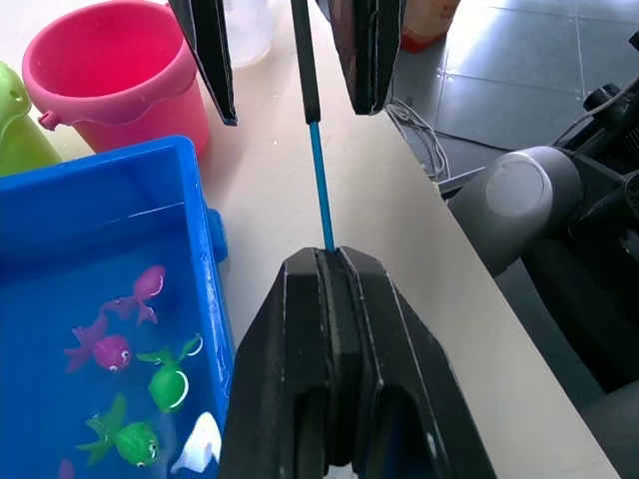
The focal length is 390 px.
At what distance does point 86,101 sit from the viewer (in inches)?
8.75

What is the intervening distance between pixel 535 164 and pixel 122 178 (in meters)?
0.350

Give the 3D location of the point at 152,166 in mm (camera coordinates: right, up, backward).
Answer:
(-94, 41, -222)

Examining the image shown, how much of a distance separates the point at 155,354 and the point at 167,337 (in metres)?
0.011

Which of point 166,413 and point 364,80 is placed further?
point 166,413

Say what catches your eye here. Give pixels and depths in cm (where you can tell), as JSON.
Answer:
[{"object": "pink bucket", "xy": [115, 75]}, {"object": "toy fish", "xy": [170, 387], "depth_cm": 19.5}]

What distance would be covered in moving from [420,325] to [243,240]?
216 millimetres

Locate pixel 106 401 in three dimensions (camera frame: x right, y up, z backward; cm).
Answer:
(-10.8, -8.3, -19.8)

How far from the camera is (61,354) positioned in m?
0.212

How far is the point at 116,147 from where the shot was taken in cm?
24.9

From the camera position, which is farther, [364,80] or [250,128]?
[250,128]

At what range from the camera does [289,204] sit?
292 mm

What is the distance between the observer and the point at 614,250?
366mm

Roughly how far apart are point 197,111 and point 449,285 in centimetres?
21.0

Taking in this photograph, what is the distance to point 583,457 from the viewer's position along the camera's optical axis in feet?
0.675

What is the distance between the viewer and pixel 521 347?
238 millimetres

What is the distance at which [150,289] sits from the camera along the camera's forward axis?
0.230 metres

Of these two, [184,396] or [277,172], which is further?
[277,172]
